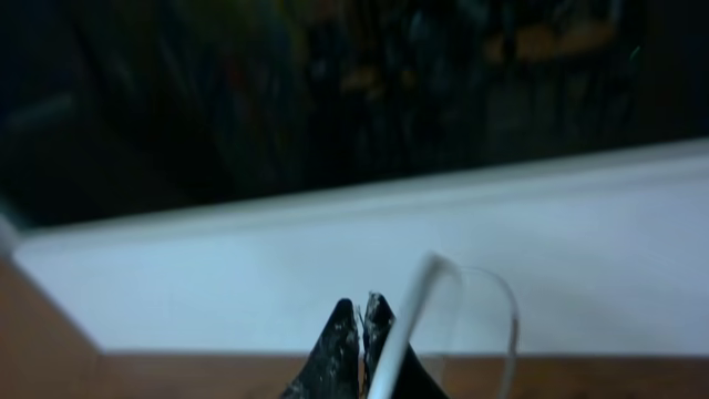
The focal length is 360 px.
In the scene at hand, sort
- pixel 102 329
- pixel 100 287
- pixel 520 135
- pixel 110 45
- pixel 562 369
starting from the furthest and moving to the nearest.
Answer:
pixel 102 329 → pixel 100 287 → pixel 562 369 → pixel 110 45 → pixel 520 135

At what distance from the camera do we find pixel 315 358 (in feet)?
0.22

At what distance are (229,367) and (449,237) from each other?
23.56 inches

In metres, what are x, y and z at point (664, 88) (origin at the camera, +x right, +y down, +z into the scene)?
(0.405, -0.142, 0.461)

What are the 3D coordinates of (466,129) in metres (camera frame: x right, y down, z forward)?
(0.174, -0.104, 0.540)

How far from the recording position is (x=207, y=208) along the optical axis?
2.233 feet

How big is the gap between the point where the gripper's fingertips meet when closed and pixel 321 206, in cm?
50.1

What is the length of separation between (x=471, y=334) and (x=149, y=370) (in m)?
0.76

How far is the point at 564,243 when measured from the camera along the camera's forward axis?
53.3cm

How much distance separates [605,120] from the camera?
49.5 cm

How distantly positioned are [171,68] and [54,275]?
611 mm

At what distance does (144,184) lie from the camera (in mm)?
724

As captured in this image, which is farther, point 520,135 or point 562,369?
point 562,369

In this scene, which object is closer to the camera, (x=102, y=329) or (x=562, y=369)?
(x=562, y=369)

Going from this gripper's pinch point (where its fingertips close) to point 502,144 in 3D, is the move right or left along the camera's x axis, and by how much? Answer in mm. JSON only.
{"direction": "right", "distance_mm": 228}

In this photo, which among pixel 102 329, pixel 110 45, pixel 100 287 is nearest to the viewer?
pixel 110 45

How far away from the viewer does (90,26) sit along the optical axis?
57.8cm

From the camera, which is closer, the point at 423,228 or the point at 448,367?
the point at 423,228

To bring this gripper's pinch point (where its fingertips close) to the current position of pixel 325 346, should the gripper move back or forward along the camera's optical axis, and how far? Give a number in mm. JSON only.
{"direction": "back", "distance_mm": 23}

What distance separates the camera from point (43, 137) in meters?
0.71

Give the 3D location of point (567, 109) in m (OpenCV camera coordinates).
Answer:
(0.302, -0.124, 0.498)

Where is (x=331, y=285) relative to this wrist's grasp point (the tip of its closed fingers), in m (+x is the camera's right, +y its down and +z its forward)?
(-0.036, 0.128, 0.579)

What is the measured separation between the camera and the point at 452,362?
2.301ft

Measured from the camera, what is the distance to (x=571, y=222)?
512 mm

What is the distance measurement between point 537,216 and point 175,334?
83.8 cm

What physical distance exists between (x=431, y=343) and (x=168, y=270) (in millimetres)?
555

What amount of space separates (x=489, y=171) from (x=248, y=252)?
44.1 cm
